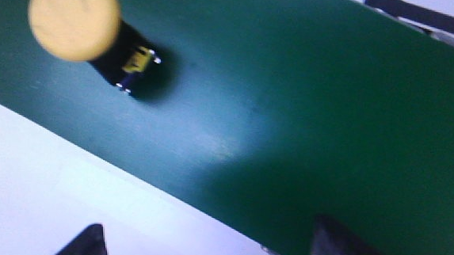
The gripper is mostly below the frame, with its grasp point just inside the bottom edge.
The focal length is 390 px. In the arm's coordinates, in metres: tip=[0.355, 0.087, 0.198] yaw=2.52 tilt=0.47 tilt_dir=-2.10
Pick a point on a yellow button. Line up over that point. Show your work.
Yellow button: pixel (74, 6)
Spot straight below the gripper: (223, 219)
Offset right in the image ≈ -0.035 m
Offset up in the image ≈ 0.068 m
Image right, in the arm's axes = (cos(yaw), sin(yaw)) = (cos(2.52), sin(2.52)) = (-0.813, 0.582)
Image up, in the arm's axes = (-sin(yaw), cos(yaw)) = (-0.582, -0.813)
Move = offset right · image right + offset up · image up = -0.035 · (-0.813, 0.582) + 0.068 · (-0.582, -0.813) = (-0.011, -0.076) m
Goal = tip + move = (0.355, 0.087) + (-0.011, -0.076) = (0.344, 0.011) m
Distance to move = √((-0.011)² + (-0.076)²) = 0.077 m
Lined up before moving (within 0.02 m)? 0.077 ≥ 0.02, so no
